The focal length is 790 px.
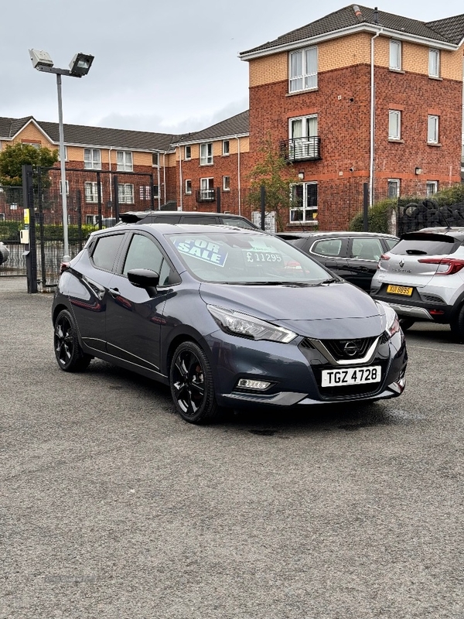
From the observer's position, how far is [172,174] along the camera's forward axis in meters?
72.2

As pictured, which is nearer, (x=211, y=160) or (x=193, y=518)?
(x=193, y=518)

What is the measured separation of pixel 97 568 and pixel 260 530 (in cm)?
84

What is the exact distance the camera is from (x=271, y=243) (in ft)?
24.1

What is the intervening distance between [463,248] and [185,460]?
22.6 feet

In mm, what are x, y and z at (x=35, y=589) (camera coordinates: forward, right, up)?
(3193, -798, -1137)

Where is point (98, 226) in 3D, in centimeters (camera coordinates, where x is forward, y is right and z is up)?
(1938, -328, 205)

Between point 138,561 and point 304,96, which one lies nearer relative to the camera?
point 138,561

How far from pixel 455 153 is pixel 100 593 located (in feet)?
125

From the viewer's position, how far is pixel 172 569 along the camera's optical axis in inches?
134

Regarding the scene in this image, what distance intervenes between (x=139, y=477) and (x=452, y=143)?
120 feet

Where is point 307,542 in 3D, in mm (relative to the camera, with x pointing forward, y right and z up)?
(3695, 354, -1090)

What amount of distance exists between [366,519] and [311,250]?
9192 millimetres

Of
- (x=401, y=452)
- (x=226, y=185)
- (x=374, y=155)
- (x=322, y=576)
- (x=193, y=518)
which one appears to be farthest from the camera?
(x=226, y=185)

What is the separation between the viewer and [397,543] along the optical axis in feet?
12.1

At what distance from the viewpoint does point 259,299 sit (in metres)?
5.97

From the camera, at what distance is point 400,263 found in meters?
11.2

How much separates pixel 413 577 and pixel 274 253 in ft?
13.7

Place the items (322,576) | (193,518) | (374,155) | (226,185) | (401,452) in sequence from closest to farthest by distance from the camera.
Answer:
(322,576), (193,518), (401,452), (374,155), (226,185)

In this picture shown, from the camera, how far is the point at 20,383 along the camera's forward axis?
7.71 meters

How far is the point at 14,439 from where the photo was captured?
5574 millimetres

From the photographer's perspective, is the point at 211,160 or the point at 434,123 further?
the point at 211,160

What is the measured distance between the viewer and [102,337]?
24.3 feet
